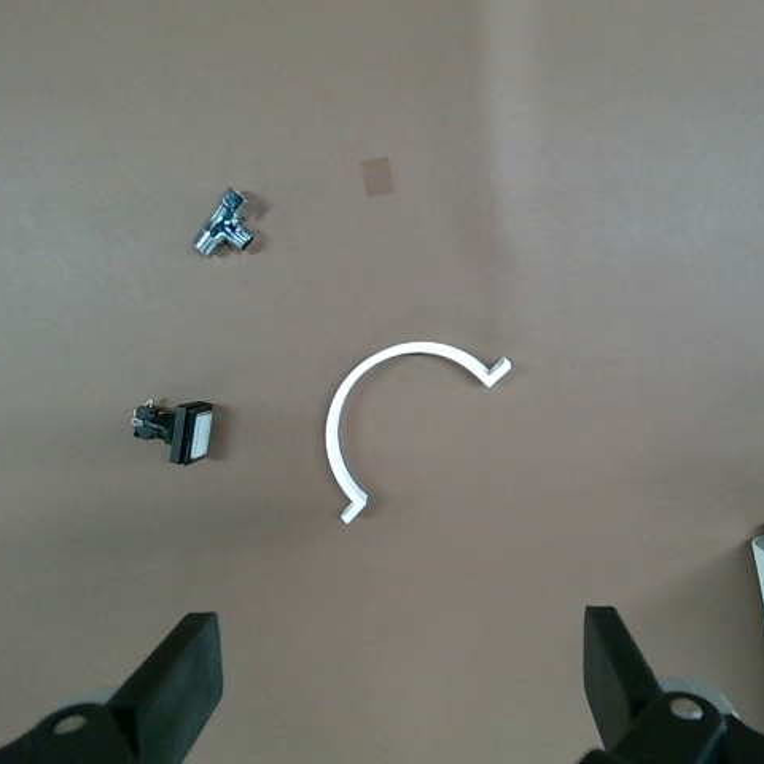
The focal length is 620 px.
**Question:** what in-plane offset gets the end effector aligned with the white curved strip at (336, 420) in the wrist cam view
Answer in a sentence.
**Answer:** Relative to where the gripper currently aims, the white curved strip at (336, 420) lies 8.3 centimeters to the left and 0.2 centimeters up.

**Question:** Is the fingertip distance to the black switch at (183, 432) shorter than 70 centimeters?
**Answer:** yes

**Question:** Going 20 centimeters along the direction the fingers point: short of the white curved strip at (336, 420) still?
**Answer:** yes

